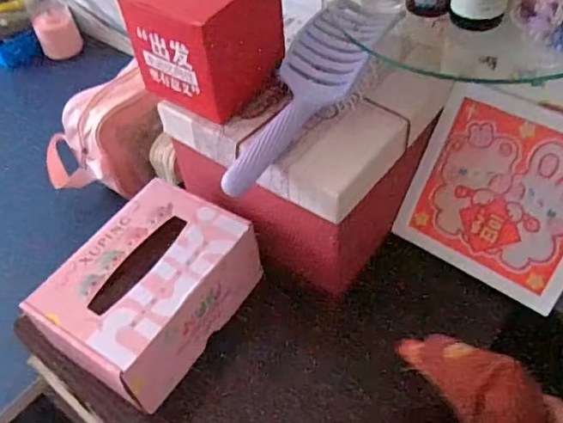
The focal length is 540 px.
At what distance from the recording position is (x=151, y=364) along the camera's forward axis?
1.519 feet

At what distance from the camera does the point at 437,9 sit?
0.475 meters

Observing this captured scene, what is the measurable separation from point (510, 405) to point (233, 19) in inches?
14.07

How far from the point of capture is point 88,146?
724mm

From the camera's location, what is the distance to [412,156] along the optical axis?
589mm

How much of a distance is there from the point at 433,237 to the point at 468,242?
0.036m

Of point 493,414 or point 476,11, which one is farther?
point 476,11

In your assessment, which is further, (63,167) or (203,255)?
(63,167)

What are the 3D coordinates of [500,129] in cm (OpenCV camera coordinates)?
(22.0, -8.2, 54.5)

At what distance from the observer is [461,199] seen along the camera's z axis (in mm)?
576

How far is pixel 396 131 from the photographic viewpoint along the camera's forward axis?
0.485 meters

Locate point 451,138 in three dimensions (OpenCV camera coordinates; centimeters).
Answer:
(17.8, -7.6, 57.1)

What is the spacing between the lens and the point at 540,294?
535mm

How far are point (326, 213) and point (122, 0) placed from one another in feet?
0.850

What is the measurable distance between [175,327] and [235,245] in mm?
94

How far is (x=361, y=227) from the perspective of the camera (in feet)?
2.042

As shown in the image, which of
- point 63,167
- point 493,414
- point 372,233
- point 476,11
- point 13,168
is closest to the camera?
point 493,414

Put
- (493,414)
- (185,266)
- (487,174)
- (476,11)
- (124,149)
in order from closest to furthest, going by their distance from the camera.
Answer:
1. (493,414)
2. (476,11)
3. (185,266)
4. (487,174)
5. (124,149)

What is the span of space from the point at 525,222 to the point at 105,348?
0.414 metres

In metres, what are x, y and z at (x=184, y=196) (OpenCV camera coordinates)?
(-0.098, -0.015, 0.555)

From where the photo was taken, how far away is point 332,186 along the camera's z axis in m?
0.457

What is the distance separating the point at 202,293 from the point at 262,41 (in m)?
0.238

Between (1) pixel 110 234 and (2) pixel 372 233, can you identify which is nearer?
(1) pixel 110 234
